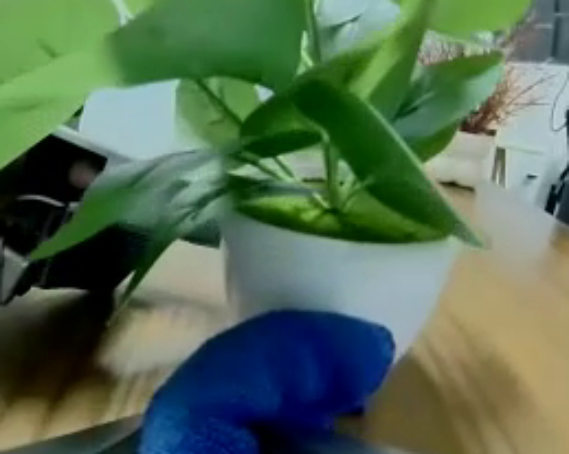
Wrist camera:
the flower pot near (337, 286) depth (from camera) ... 11.2 cm
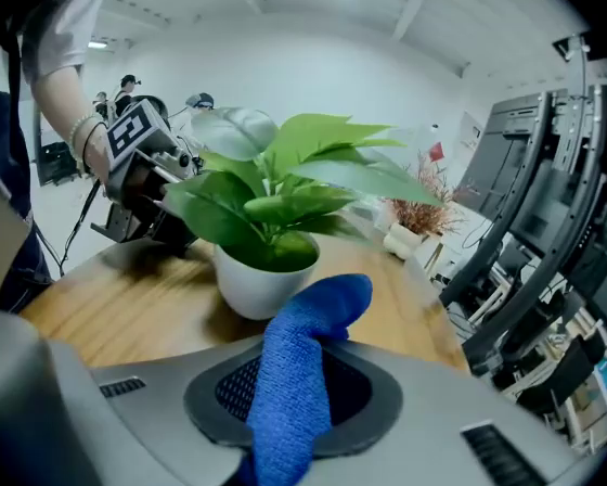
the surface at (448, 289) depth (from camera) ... 44.3 cm
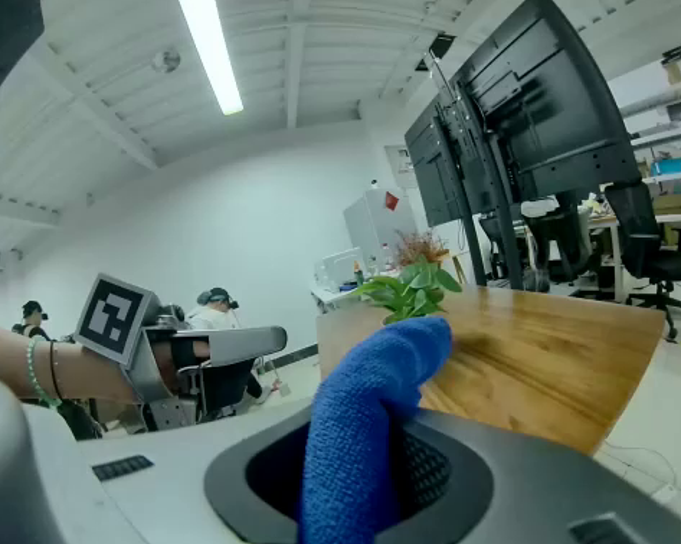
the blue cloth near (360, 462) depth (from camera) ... 5.7 cm
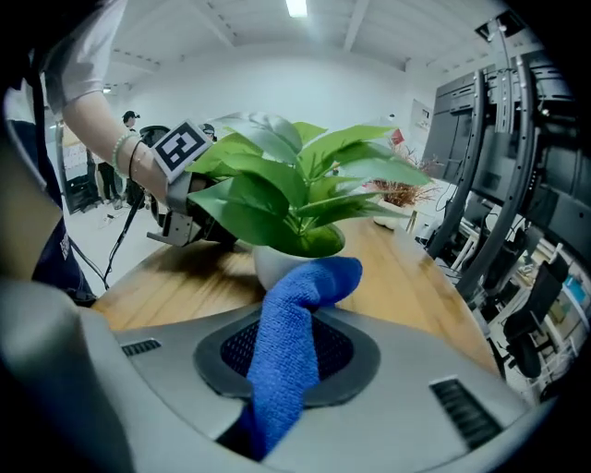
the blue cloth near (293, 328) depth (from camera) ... 6.7 cm
